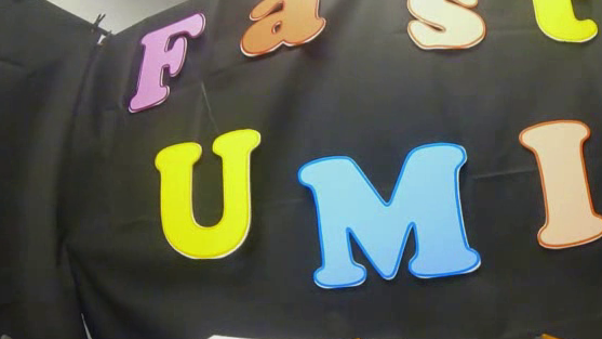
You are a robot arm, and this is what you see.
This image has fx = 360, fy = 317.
Which is the closer of the two, the point at (250,54) or the point at (485,61)?
(A) the point at (250,54)
(B) the point at (485,61)
B
Has the point at (471,16) got more than 40 inches of space between it and the camera?
(A) Yes
(B) No
B
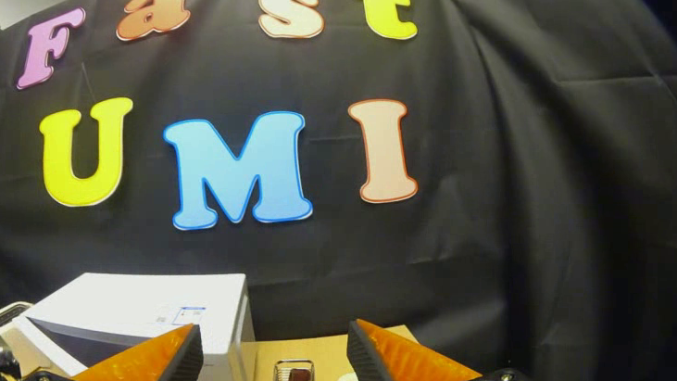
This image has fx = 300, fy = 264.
Which is the closer of the two, the point at (205,311) or the point at (437,99)?
(A) the point at (205,311)
(B) the point at (437,99)
A
Has the point at (292,79) got more than 57 inches of space between it and the camera?
(A) No
(B) Yes
A
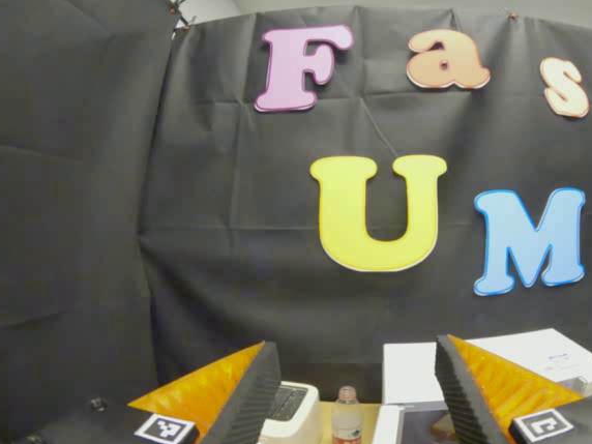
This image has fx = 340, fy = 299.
Which is the closer of the two, the point at (242,226) or the small bottle at (346,423)?
(A) the small bottle at (346,423)
(B) the point at (242,226)
A
Has the white toaster at (289,437) got more than 40 inches of space between it and the camera?
(A) No
(B) Yes
A
